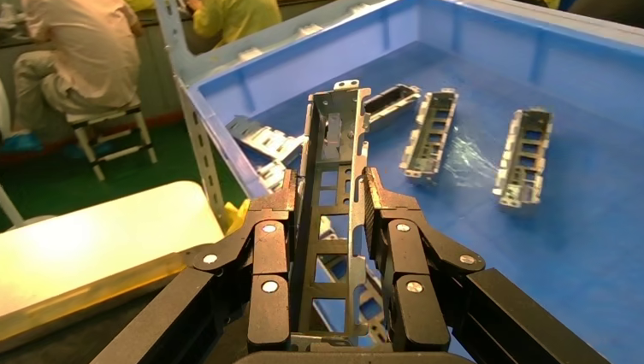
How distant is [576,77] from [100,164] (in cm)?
248.8

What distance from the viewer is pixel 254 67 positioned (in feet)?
1.49

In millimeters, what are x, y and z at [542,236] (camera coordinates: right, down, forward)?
(171, 42, 292)

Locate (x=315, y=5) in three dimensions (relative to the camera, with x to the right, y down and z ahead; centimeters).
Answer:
(-5.2, -130.0, 271.7)

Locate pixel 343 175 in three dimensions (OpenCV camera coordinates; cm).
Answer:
(0.9, -0.3, 16.1)

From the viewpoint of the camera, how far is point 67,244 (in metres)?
0.69

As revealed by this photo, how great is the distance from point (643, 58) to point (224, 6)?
2.09 meters

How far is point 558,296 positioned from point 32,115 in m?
2.53

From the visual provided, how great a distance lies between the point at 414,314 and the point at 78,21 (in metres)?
2.15

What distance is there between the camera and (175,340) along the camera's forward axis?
0.261 feet

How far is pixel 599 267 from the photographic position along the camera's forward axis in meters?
0.27

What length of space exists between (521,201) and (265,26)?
2128 millimetres

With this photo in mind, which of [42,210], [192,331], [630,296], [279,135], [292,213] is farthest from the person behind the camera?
[42,210]

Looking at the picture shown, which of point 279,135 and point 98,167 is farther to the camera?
point 98,167

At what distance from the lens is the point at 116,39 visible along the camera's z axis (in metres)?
1.82

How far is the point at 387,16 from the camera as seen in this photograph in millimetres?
504

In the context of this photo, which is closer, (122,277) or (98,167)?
(122,277)

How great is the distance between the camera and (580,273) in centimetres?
26.6

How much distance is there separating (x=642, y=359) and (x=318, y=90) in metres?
0.41

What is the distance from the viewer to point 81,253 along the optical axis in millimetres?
670

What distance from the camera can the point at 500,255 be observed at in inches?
11.27

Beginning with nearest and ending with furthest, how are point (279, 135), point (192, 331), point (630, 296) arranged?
point (192, 331), point (630, 296), point (279, 135)
